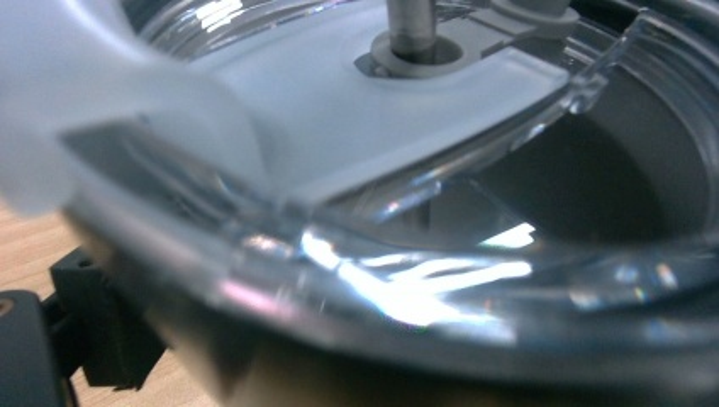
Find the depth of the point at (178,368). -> around 16.5 cm
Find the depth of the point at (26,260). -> around 20.1 cm
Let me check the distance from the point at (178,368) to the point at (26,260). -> around 11.6 cm
